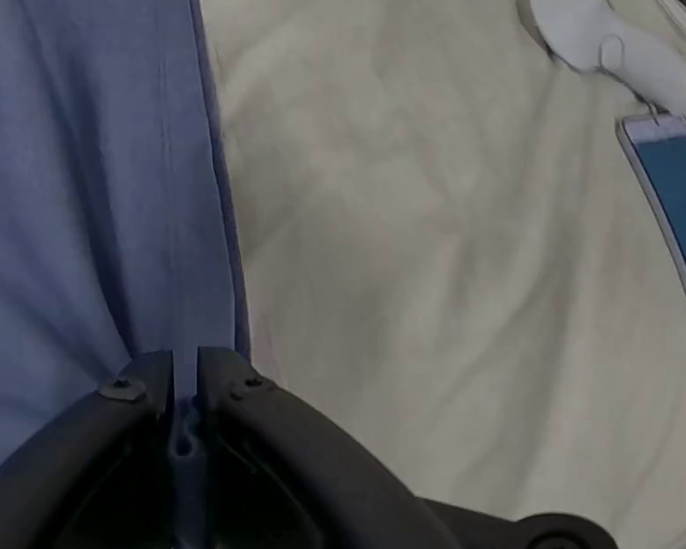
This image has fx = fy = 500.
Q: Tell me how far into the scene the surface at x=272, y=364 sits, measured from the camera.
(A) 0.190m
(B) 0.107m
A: A
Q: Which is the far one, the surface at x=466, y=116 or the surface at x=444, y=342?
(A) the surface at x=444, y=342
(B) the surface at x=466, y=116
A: B
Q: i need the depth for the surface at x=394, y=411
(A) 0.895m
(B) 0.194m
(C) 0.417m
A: B
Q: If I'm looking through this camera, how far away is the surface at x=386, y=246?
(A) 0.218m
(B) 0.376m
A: A
